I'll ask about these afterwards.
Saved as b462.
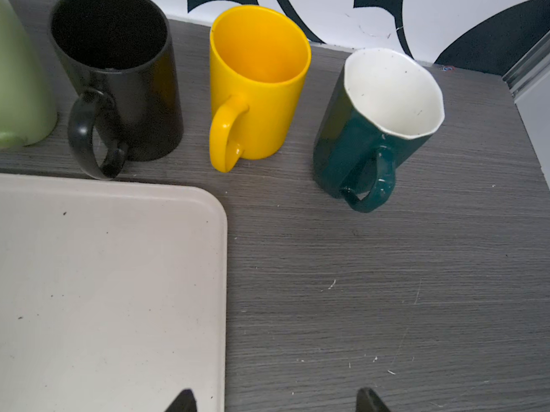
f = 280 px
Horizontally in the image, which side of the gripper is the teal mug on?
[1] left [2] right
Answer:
[2] right
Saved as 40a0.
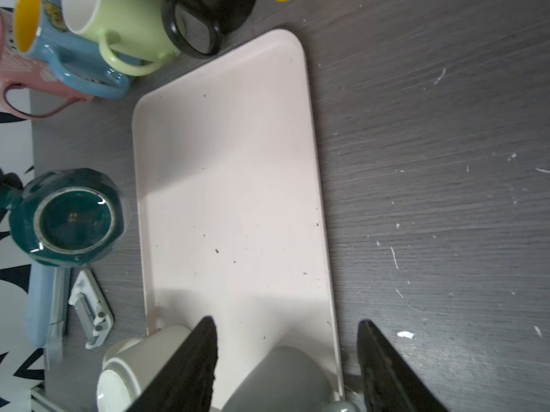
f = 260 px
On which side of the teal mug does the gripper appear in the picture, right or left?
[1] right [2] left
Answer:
[1] right
